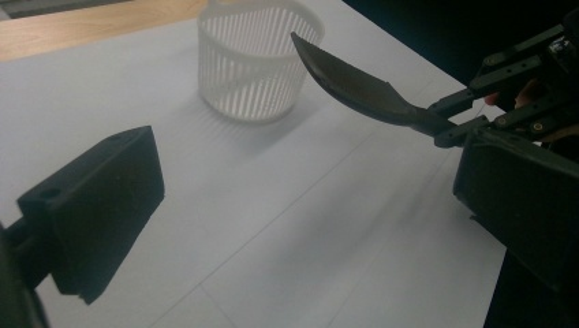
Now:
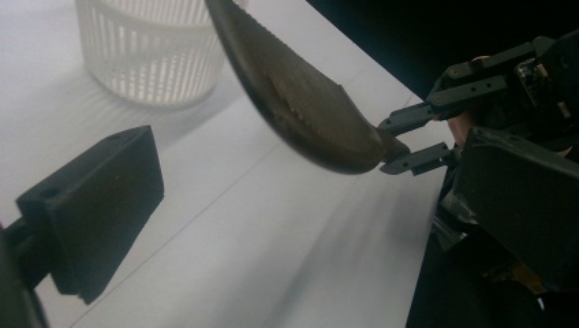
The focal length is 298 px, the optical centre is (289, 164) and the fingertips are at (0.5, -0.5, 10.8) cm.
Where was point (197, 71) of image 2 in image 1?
[280, 91]
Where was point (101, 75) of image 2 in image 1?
[210, 99]
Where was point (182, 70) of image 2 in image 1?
[268, 91]
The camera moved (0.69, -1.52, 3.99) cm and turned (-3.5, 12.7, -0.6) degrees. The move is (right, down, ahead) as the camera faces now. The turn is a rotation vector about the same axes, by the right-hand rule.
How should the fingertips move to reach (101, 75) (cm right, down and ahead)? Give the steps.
Match in image 1: (210, 99)
Lens distortion: small, but there's too little parallax to triangulate reliably
Depth by eye ≈ 24.8 cm
Right of the camera ≈ -15.8 cm
Down from the camera ≈ -7.5 cm
Offset = (right, down, depth) − fingertips = (-15.8, -7.5, 24.8) − (0.5, -0.5, 10.8) = (-16.3, -7.0, 14.0) cm
Between the fingers? no
